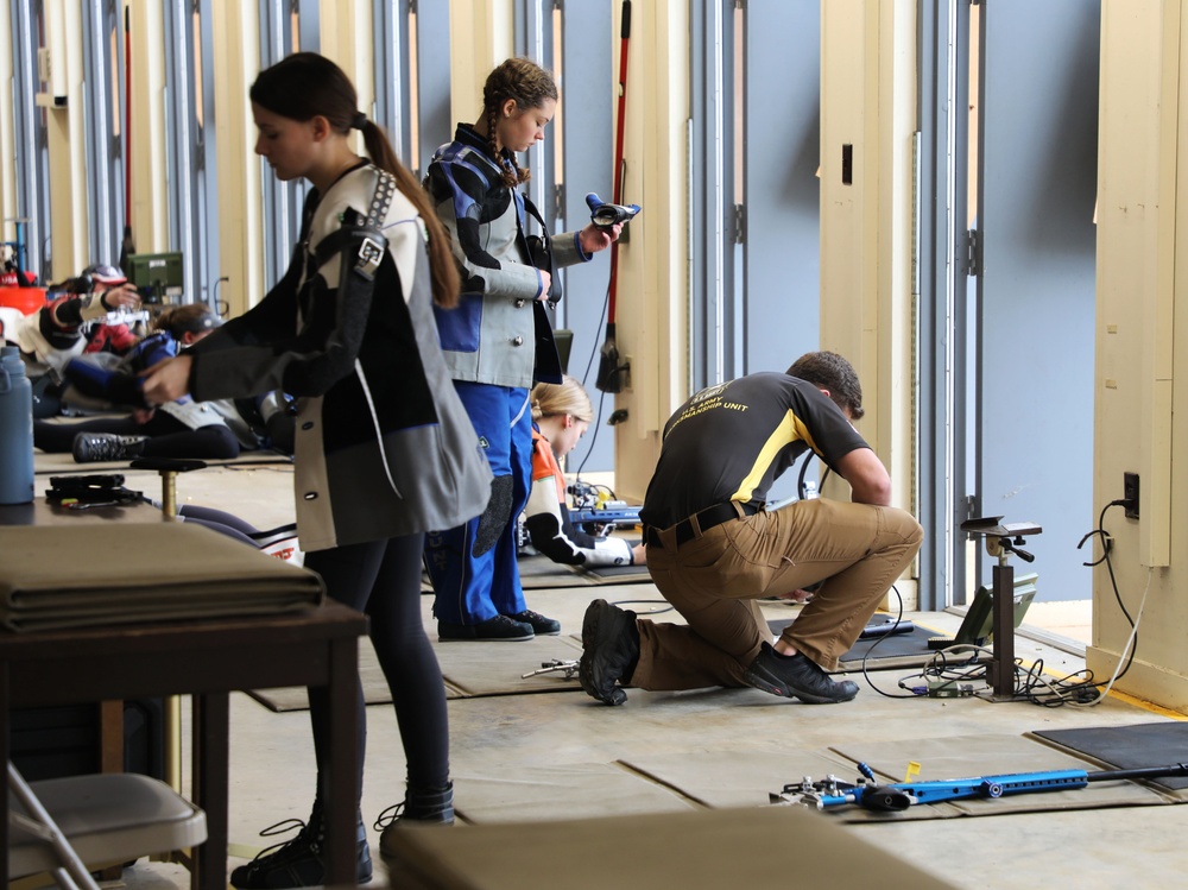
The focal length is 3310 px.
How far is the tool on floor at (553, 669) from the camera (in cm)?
826.6
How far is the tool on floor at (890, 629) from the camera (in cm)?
944.5
